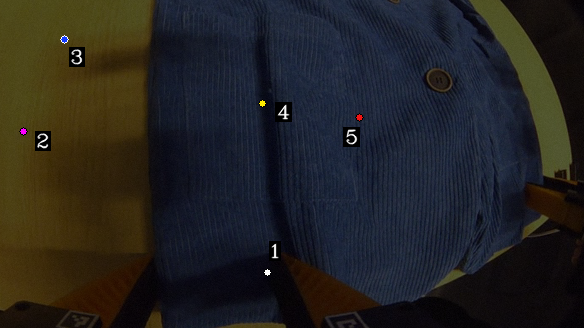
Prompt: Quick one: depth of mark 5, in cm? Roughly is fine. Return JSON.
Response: {"result_cm": 17}

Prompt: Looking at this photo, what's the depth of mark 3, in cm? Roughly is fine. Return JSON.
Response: {"result_cm": 13}

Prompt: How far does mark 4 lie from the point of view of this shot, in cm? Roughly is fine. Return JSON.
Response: {"result_cm": 15}

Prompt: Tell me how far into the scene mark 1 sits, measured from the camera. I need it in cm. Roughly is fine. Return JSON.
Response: {"result_cm": 14}

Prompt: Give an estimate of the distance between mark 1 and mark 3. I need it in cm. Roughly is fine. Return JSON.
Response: {"result_cm": 24}

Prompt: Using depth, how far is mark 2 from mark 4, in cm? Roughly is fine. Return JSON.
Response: {"result_cm": 17}

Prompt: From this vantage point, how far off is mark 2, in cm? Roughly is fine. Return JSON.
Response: {"result_cm": 12}

